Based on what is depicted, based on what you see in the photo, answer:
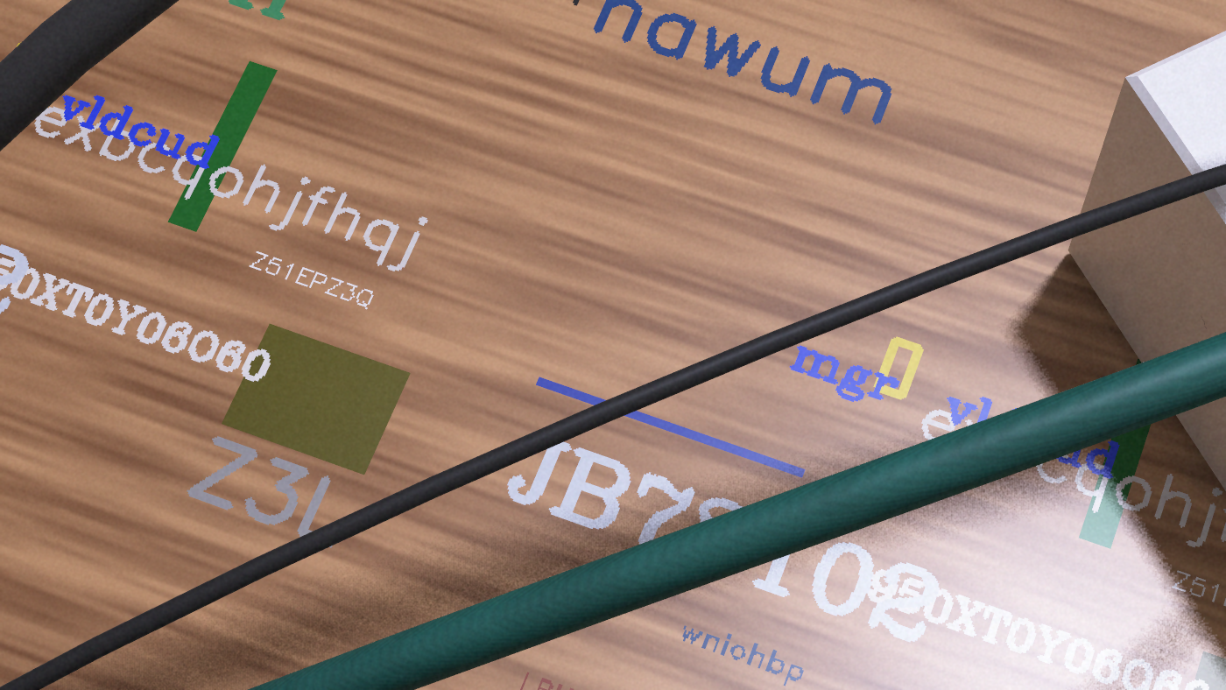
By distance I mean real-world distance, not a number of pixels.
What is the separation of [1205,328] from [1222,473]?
5.0 centimetres

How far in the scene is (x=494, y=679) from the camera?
713 mm

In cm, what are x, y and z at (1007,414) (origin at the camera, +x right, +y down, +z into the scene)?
(6.8, 1.2, 46.9)

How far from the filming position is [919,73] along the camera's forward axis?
79.0 cm

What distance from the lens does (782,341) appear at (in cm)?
48.8

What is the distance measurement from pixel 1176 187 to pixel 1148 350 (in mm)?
230

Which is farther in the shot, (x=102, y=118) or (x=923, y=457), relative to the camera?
(x=102, y=118)

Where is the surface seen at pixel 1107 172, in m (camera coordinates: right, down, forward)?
(0.129, -0.045, 0.714)

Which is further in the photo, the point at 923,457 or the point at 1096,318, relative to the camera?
the point at 1096,318

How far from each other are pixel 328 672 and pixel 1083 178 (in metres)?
0.36

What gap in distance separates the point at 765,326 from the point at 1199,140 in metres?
0.14

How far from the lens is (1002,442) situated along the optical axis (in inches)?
18.31

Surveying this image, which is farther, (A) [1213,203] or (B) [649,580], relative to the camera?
(A) [1213,203]

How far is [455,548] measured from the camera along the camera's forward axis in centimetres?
72.8

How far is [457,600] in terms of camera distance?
0.72 meters

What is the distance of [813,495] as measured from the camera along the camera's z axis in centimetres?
46.7

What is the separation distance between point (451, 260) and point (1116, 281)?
0.601 feet

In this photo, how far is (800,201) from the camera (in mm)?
772

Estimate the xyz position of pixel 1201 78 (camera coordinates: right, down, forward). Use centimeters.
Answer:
(14.5, -6.6, 67.5)

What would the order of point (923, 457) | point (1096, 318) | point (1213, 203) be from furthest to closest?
point (1096, 318) → point (1213, 203) → point (923, 457)

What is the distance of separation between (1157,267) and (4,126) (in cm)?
32.1

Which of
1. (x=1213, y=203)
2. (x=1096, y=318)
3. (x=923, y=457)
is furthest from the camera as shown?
(x=1096, y=318)

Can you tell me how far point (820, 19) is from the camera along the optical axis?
2.616 ft
